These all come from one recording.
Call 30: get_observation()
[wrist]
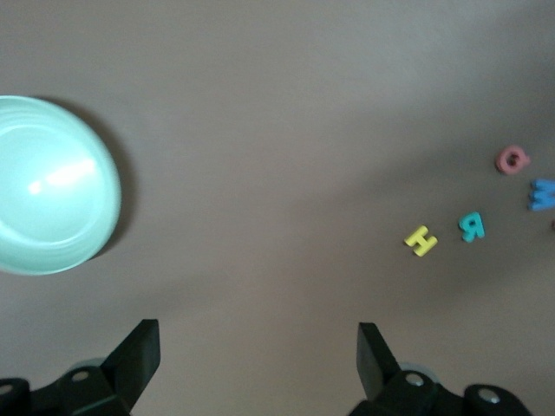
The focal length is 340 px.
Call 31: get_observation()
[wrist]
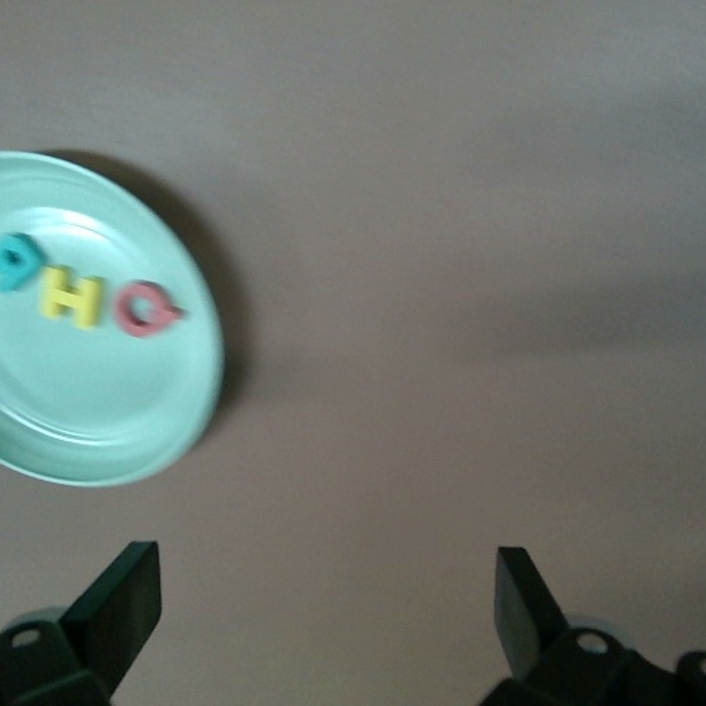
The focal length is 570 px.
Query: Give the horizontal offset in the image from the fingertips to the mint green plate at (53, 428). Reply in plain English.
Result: It comes to 19.1 centimetres to the left.
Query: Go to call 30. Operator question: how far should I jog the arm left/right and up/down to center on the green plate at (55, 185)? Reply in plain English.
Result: You'd go 25.1 centimetres to the left and 7.3 centimetres up.
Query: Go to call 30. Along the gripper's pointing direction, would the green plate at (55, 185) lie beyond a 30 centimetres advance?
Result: No
